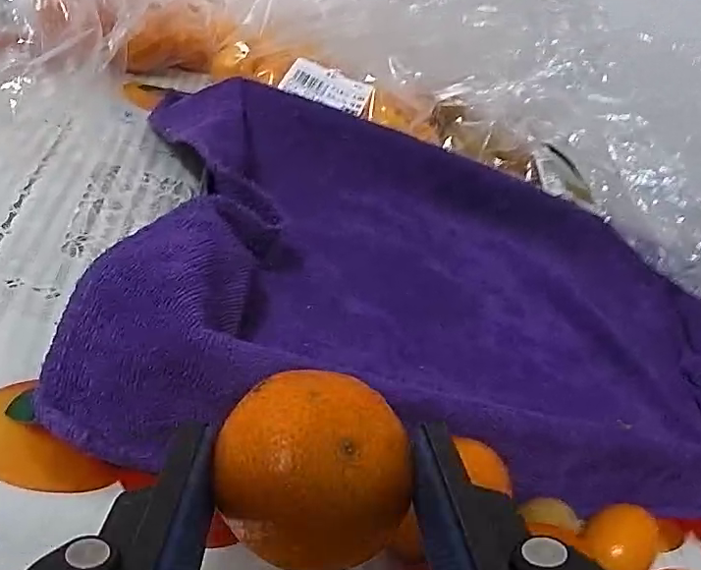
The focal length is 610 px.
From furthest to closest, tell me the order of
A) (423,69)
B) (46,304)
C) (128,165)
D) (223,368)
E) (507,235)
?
(423,69), (507,235), (128,165), (46,304), (223,368)

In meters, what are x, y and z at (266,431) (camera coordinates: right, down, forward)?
(-0.015, 0.026, 0.105)

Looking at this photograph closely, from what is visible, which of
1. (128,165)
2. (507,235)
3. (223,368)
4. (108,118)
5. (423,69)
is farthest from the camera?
(423,69)

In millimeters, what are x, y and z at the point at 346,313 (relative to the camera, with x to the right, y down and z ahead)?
(-2, 12, 245)

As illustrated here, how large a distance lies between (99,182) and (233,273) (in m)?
0.104

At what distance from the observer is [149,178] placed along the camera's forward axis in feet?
0.890

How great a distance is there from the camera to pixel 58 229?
21.7cm

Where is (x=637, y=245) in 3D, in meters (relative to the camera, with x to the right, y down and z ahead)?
(0.197, -0.027, 0.381)

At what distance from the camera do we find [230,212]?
0.708 feet

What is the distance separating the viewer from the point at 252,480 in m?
0.102

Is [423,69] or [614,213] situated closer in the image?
[614,213]

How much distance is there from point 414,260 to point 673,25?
429 millimetres

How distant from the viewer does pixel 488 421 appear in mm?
182

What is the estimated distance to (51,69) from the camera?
259mm

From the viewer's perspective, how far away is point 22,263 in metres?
0.195

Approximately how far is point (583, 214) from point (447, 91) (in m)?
0.139

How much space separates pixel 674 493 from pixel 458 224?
0.654 feet

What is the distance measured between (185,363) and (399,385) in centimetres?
6.2

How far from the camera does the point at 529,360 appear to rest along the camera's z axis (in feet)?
0.911

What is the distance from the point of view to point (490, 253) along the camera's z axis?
1.145 ft

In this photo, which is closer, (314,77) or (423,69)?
(314,77)

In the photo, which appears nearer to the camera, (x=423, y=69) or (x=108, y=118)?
(x=108, y=118)

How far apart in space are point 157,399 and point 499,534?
10.3 centimetres
